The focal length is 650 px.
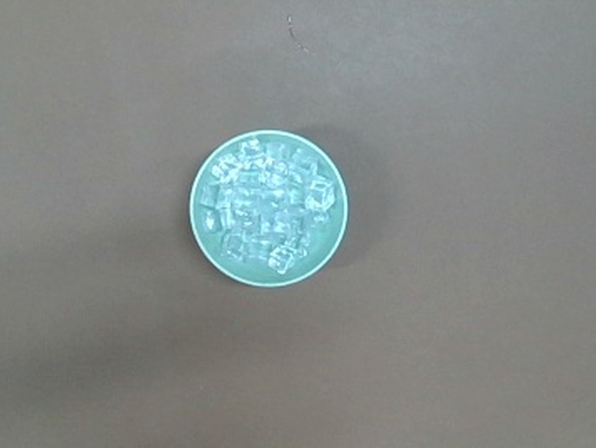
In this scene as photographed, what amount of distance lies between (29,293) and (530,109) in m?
0.499

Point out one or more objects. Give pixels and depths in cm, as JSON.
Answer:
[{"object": "ice", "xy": [269, 209], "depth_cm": 57.3}]

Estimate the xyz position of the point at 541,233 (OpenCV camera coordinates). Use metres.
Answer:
(0.231, 0.009, 0.612)

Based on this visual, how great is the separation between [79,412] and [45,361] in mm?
60

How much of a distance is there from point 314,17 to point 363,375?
1.114 feet

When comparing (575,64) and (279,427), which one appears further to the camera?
(279,427)

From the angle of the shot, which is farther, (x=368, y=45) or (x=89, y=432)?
(x=89, y=432)

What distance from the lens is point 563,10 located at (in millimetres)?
579

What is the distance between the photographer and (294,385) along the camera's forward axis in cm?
63.2

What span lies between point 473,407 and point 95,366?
373 millimetres

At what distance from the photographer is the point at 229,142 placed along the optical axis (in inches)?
21.32

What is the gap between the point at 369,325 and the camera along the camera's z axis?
623 millimetres

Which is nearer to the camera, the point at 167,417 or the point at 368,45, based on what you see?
the point at 368,45

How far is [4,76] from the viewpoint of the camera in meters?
0.579

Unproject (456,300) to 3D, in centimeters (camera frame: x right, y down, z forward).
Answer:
(15.2, 7.3, 62.1)

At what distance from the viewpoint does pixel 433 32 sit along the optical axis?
581 mm

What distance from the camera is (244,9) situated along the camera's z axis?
57.4 centimetres

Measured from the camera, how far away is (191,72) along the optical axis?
0.582m
